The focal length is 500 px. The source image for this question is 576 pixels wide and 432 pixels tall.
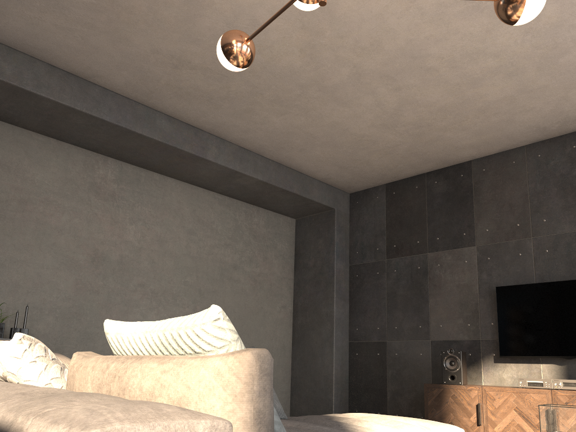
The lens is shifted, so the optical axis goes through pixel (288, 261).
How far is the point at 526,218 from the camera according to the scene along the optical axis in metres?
5.14

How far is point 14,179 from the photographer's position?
177 inches

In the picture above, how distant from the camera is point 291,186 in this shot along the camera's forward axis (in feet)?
19.9

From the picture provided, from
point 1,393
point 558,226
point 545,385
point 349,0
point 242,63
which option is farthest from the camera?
point 558,226

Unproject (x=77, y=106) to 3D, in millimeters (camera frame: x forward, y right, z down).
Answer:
(4229, -1794, -1324)

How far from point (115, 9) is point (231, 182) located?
254 cm

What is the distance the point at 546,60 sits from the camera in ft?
12.6

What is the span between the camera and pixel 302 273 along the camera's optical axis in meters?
6.86

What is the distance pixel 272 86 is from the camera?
4331 millimetres

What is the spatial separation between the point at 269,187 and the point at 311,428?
389cm

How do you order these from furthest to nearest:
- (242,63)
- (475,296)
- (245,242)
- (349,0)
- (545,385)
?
(245,242)
(475,296)
(545,385)
(349,0)
(242,63)

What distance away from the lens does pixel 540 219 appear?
504cm

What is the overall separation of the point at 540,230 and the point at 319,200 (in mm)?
2591

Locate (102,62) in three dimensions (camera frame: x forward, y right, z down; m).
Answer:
(4.07, -1.52, -1.63)

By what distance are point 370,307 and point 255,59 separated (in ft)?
11.4

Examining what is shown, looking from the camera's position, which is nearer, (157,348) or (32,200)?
(157,348)

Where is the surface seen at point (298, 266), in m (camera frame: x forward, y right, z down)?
(6.92, 0.15, 0.07)

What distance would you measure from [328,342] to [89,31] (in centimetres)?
429

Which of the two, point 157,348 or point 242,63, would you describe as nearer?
point 157,348

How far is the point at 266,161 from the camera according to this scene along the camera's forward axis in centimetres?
579

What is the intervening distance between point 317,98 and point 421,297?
2.67 meters

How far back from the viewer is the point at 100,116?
14.3 ft

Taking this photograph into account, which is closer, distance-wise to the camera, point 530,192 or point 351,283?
point 530,192
